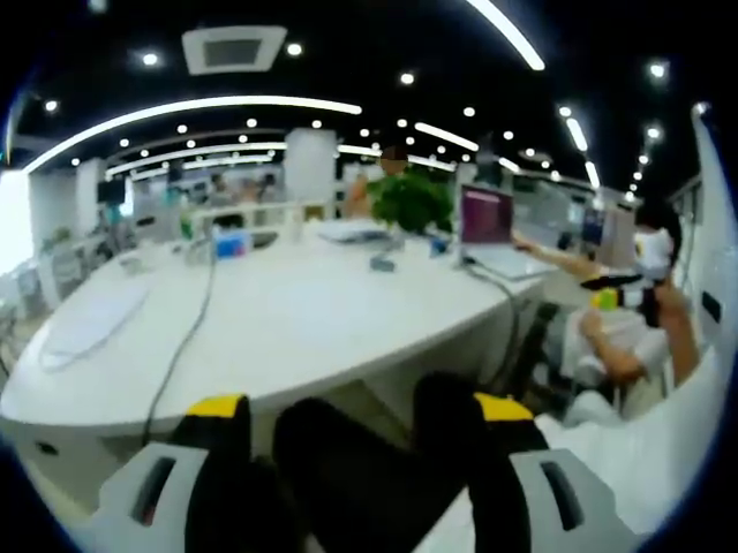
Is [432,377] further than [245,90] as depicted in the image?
No

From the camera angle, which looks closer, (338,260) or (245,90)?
(338,260)

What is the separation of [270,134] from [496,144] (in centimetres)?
539.5

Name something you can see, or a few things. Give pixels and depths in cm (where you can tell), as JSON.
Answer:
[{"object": "big white oval table", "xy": [288, 334], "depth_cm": 34.8}, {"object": "green plant", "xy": [409, 198], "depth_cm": 79.2}, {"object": "seated person", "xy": [630, 334]}, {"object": "black cable", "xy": [188, 336]}]

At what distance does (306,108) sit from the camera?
4.34 meters

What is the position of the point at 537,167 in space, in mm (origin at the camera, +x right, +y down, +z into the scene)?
(4183, -2894, 4436)

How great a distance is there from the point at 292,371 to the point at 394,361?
0.14m

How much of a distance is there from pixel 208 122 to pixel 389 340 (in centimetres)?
616.5

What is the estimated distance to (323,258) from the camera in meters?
0.73

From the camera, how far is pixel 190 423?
6.7cm

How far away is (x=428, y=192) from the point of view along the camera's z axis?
774 mm

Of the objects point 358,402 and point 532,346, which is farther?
point 358,402

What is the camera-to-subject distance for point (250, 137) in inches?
184.12

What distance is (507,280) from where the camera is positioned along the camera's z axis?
2.026ft

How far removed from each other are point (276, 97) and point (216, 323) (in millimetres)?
4356

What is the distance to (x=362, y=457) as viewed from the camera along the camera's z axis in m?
0.29

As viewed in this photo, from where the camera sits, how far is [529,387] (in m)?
0.78

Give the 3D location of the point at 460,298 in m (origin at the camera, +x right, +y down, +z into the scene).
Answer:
(0.197, 0.028, 0.494)
